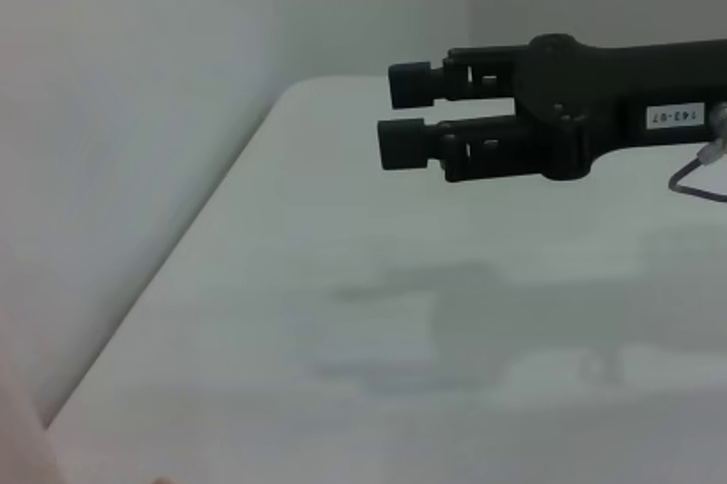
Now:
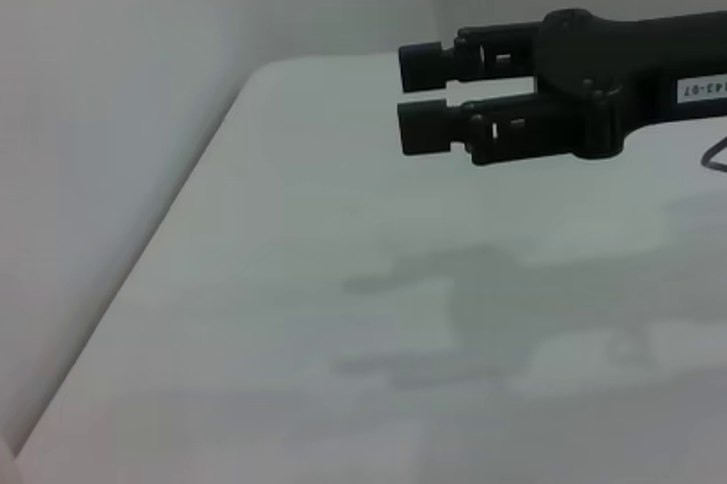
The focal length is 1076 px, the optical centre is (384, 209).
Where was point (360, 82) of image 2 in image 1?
[366, 99]
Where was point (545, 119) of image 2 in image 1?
[517, 141]
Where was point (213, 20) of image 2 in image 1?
[223, 34]
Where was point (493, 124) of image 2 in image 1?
[467, 144]
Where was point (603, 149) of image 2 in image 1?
[571, 171]
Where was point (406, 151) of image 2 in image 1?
[385, 166]
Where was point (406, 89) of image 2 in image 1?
[395, 106]
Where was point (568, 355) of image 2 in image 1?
[543, 372]
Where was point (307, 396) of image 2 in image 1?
[288, 401]
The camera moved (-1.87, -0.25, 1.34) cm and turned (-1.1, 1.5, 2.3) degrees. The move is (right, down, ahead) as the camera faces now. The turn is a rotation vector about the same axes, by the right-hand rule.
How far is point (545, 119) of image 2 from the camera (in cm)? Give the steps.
Same point in image 1: (517, 141)
Lens distortion: small
With the camera's turn undone = (517, 141) rotated by (1.1, -1.5, -2.3) degrees = (485, 116)
Parallax in x = 485 − 545 = -60 px
Pixels from centre = 485 − 384 = 101 px
Depth = (focal length × move right − pixels from centre × move ahead) / parallax = (1076 × (-1.87) − 101 × 1.34) / (-60) = (-2012.12 − 135.34) / (-60) = -2147.46 / (-60) = 35.8 cm
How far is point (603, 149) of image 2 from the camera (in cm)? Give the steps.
Same point in image 1: (571, 171)
Lens distortion: small
With the camera's turn undone = (571, 171) rotated by (1.1, -1.5, -2.3) degrees = (540, 144)
Parallax in x = 540 − 603 = -63 px
Pixels from centre = 540 − 384 = 156 px
Depth = (focal length × move right − pixels from centre × move ahead) / parallax = (1076 × (-1.87) − 156 × 1.34) / (-63) = (-2012.12 − 209.04) / (-63) = -2221.16 / (-63) = 35.3 cm
